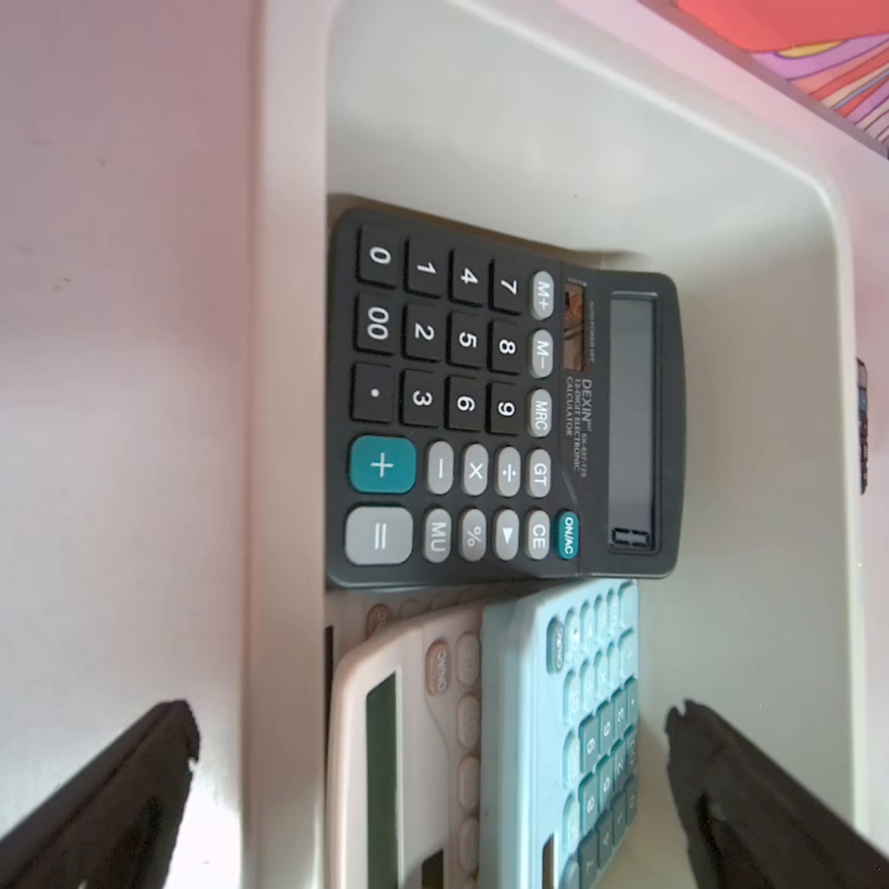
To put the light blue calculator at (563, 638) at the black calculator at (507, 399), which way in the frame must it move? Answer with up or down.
Up
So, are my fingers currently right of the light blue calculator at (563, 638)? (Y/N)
N
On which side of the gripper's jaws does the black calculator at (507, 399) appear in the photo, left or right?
Right
